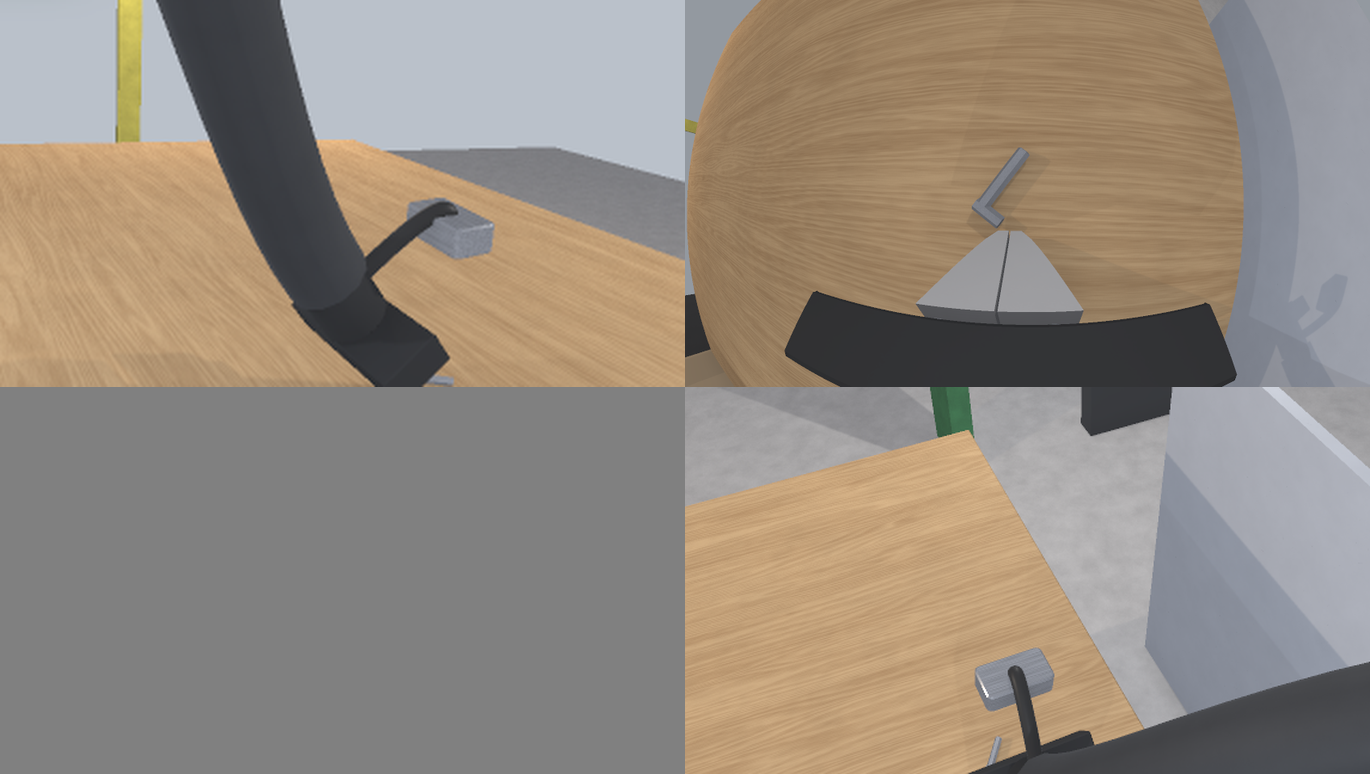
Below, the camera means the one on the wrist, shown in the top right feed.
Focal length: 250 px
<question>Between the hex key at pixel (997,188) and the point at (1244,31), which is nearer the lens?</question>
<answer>The hex key at pixel (997,188)</answer>
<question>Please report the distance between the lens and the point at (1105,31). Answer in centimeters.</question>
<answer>About 13.2 centimetres</answer>
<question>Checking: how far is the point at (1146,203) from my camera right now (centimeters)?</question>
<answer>About 12.2 centimetres</answer>
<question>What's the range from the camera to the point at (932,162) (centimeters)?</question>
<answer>About 13.3 centimetres</answer>
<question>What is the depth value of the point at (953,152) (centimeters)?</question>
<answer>About 13.2 centimetres</answer>
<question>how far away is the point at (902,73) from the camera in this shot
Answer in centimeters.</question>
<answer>About 14.0 centimetres</answer>
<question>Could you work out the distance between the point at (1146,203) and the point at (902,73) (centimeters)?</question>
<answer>About 17.6 centimetres</answer>
